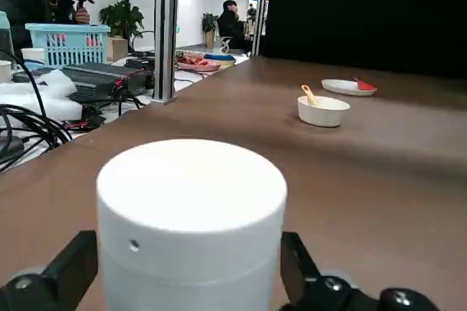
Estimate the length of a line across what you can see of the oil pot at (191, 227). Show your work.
Real size ≈ 5.4 cm
Edge pixels: (98, 232), (281, 232)
Size in the image = 281 - 98 = 183 px
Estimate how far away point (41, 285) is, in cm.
9.6
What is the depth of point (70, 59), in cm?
113.0
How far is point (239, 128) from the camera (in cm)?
68.0
